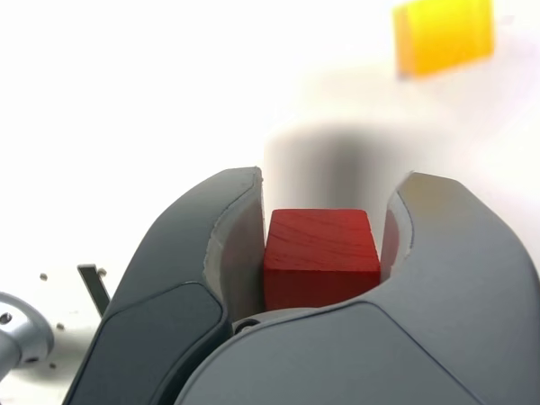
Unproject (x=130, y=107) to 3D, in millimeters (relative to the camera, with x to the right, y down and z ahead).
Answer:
(-103, -70, 257)

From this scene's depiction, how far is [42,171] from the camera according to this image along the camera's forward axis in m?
0.286

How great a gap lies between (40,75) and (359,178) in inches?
9.77

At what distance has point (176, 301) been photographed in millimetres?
71

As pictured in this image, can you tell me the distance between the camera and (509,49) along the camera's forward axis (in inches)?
8.75

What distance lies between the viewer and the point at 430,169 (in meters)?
0.260

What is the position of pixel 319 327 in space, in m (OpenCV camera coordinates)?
(0.008, 0.021, 0.060)

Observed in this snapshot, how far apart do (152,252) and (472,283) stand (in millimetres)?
67

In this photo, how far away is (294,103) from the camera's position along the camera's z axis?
0.247 m

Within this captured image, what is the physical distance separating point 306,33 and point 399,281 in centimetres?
20.3

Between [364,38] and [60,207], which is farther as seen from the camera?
[60,207]

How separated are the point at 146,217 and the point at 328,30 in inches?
7.97

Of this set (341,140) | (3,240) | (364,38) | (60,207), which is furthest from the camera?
(3,240)

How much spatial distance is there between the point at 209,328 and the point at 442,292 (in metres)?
0.043

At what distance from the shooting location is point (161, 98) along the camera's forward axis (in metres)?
0.252

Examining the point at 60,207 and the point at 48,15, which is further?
the point at 60,207

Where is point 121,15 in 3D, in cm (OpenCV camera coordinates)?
(-9.9, -12.5, 23.0)

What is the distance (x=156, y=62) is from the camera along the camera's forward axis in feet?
0.793

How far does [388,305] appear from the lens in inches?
2.43

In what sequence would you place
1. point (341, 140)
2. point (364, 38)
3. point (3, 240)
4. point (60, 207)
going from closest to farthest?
point (364, 38), point (341, 140), point (60, 207), point (3, 240)

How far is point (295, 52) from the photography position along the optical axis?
0.232 metres

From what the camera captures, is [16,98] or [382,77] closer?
[382,77]

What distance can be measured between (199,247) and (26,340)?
38.2cm
